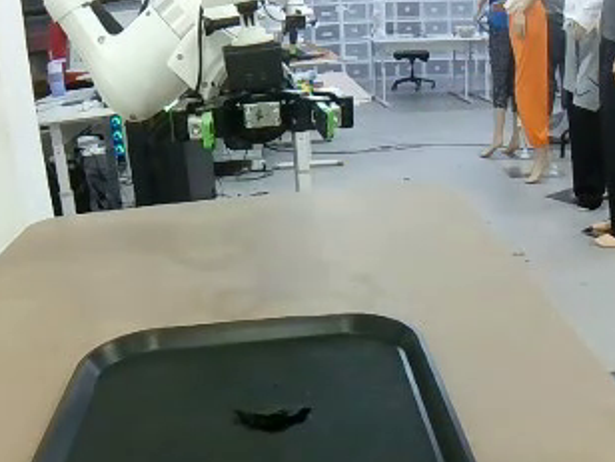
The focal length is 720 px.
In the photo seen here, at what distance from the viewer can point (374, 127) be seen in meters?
5.717

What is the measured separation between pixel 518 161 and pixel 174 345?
432.3 centimetres

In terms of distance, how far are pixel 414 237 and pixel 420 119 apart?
5241 millimetres

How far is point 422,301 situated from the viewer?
0.623 m

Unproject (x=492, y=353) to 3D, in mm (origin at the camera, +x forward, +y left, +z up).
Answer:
(530, -142, -92)

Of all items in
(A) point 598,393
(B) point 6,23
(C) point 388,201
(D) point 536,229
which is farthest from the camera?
(D) point 536,229

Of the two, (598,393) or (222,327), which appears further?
(222,327)

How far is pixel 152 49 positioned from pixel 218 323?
0.294m

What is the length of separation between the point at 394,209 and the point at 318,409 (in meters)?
0.451

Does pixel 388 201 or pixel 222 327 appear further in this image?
pixel 388 201

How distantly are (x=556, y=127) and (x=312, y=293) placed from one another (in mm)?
4105

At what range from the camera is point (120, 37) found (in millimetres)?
713

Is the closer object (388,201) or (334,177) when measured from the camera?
(388,201)

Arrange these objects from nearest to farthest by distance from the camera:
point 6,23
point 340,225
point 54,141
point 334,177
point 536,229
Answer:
1. point 340,225
2. point 6,23
3. point 54,141
4. point 536,229
5. point 334,177

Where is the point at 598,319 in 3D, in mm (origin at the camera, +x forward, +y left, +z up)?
(2513, -1087, -315)

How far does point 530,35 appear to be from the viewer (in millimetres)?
3987

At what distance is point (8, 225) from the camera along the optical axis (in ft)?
6.078

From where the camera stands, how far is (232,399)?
0.491 m

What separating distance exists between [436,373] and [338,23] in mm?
5632

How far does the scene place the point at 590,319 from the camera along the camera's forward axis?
8.254 feet

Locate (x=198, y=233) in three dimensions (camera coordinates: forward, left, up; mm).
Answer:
(846, 129, -2)

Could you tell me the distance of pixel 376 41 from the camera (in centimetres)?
589.4

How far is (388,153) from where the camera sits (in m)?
4.994
